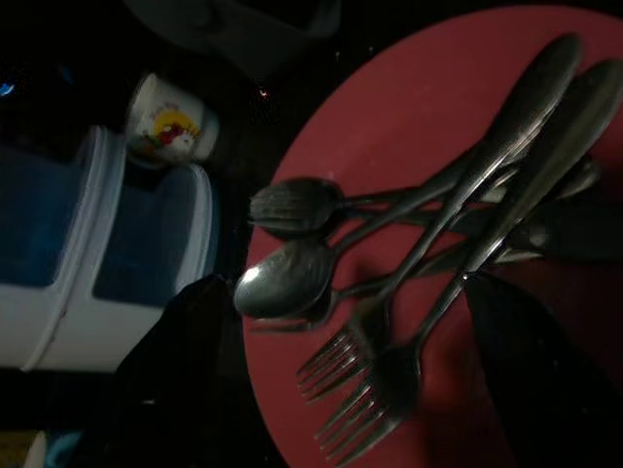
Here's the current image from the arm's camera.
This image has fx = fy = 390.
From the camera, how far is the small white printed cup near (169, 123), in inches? 16.3 in
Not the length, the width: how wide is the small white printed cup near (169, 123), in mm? 110 mm
